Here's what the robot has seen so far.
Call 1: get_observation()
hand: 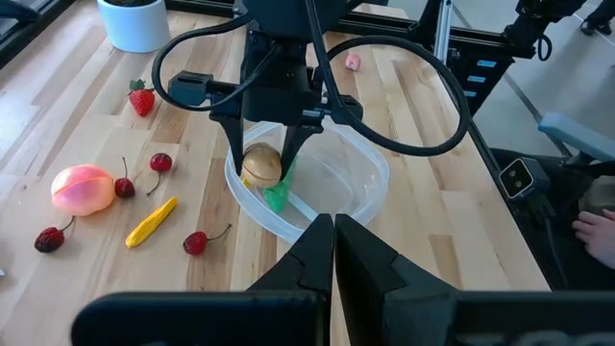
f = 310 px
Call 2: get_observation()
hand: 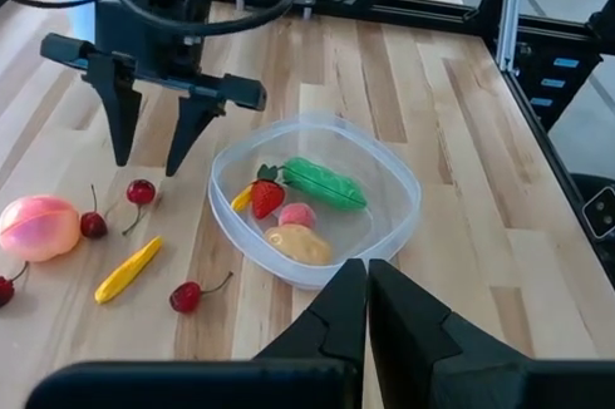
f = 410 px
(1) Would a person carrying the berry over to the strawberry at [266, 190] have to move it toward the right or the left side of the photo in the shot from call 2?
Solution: right
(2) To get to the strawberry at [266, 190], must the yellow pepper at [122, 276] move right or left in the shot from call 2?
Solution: right
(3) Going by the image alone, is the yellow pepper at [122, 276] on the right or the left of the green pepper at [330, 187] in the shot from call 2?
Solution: left
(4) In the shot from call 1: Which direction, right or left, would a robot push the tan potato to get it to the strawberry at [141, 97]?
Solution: left
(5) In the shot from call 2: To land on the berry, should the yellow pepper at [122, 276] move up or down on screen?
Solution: up
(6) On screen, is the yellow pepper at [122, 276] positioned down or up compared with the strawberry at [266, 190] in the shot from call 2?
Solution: down
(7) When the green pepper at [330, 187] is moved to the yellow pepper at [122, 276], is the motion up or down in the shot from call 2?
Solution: down
